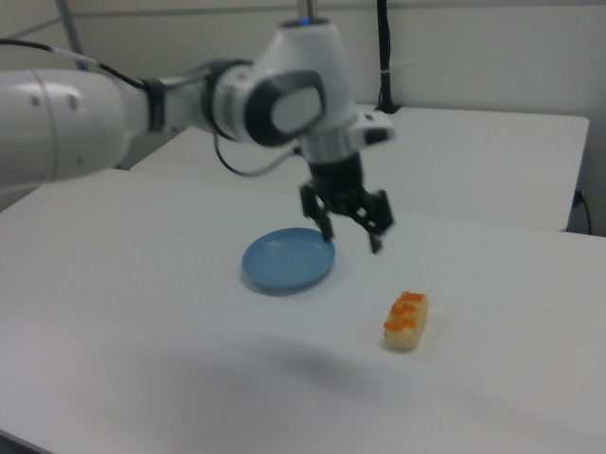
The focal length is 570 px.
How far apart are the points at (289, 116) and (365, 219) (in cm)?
21.8
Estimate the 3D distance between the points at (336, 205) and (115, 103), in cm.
37.5
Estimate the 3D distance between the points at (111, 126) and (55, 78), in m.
0.06
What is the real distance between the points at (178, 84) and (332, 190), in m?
0.25
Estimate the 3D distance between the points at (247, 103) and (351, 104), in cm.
16.1
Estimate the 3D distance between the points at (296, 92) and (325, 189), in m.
0.17
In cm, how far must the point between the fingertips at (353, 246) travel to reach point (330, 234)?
4.5
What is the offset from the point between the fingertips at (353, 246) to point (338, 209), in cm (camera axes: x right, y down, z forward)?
-2.6, -5.6, -4.3
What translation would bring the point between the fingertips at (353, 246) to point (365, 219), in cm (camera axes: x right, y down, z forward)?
1.1, -4.0, -6.5
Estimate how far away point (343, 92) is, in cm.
72.7
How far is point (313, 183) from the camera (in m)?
0.81
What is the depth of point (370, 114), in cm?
78.0
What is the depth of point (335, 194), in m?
0.79
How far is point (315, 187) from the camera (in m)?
0.81
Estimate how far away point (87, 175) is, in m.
0.56
